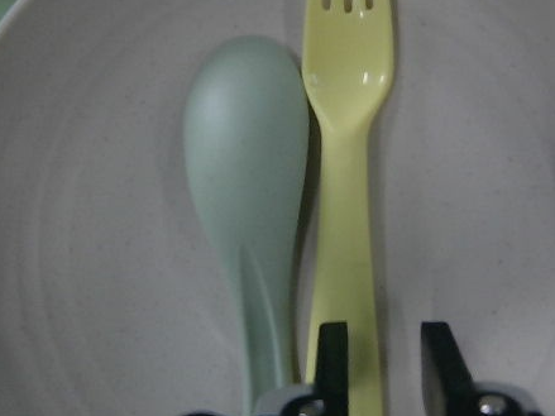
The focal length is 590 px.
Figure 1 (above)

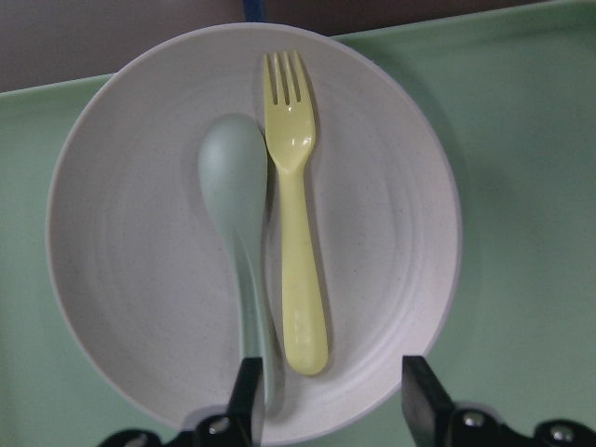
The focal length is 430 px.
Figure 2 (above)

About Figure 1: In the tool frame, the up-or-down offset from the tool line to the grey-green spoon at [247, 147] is 5.8 cm up.
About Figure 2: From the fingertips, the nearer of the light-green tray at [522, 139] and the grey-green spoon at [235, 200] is the grey-green spoon.
